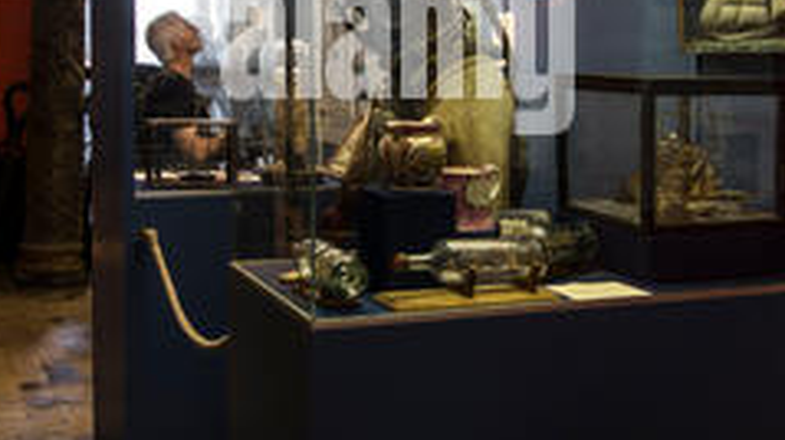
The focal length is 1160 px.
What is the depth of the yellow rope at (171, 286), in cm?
355.9
